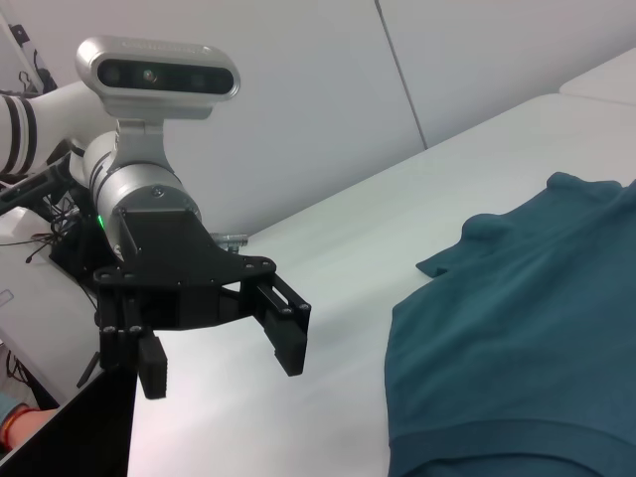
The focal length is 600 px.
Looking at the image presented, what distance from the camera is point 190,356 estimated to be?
597 millimetres

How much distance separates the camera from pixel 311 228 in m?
0.765

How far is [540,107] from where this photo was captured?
800mm

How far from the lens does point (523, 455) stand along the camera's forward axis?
13.04 inches

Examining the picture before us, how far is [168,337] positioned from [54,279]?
49.05 inches

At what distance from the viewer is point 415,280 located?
0.543m

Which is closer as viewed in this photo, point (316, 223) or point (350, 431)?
point (350, 431)

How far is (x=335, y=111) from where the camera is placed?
84.2 cm

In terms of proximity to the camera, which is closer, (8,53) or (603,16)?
(603,16)

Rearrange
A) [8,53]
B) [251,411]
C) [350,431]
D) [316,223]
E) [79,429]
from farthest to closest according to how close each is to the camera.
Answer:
[8,53] → [316,223] → [79,429] → [251,411] → [350,431]

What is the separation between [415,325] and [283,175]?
0.430m

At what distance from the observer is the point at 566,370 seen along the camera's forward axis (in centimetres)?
36.6

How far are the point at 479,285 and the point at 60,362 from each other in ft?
5.338

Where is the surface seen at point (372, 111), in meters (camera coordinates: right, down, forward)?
(0.067, -0.182, 0.852)

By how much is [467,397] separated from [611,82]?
0.559m

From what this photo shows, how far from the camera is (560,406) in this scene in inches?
13.38

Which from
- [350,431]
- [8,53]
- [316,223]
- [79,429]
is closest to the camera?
[350,431]

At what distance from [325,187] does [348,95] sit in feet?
0.437

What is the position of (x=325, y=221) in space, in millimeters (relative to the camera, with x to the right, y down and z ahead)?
(1, -25, 766)

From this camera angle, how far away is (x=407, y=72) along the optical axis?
839mm

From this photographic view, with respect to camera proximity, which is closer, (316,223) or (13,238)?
(316,223)

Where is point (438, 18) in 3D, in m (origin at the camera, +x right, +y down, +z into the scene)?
(0.153, -0.299, 0.816)

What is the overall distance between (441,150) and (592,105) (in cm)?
19.0
